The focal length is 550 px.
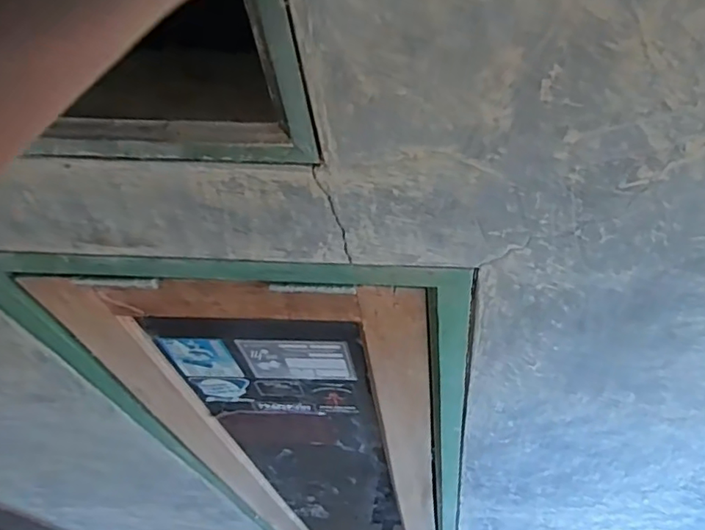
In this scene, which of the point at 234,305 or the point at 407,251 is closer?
the point at 407,251

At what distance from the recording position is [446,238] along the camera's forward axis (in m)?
0.44

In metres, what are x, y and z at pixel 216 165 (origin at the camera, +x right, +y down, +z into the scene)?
(-0.094, -0.069, 0.417)

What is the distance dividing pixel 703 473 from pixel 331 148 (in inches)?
30.90

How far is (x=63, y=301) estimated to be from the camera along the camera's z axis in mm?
596

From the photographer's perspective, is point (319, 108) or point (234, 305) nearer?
point (319, 108)

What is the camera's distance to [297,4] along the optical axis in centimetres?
31.6

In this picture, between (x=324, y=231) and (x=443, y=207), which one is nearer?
(x=443, y=207)

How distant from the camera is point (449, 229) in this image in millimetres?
431

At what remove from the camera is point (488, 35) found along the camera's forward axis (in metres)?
0.31

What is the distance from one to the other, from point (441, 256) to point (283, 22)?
21.3cm

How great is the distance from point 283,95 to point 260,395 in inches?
18.83

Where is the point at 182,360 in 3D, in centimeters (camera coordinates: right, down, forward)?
(-19.9, 11.7, 68.9)

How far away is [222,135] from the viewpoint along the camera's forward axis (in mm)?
401

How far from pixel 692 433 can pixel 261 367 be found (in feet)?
1.86

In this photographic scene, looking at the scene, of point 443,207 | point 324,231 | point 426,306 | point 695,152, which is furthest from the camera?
point 426,306

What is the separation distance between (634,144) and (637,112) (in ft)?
0.08

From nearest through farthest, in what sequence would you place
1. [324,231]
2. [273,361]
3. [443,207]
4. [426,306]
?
1. [443,207]
2. [324,231]
3. [426,306]
4. [273,361]

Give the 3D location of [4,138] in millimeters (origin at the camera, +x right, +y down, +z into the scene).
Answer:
(-130, -47, 236)

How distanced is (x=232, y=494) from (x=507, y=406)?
27.24 inches

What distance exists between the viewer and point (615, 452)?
0.73 metres

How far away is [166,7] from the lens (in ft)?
0.80

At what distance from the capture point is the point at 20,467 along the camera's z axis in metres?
1.09
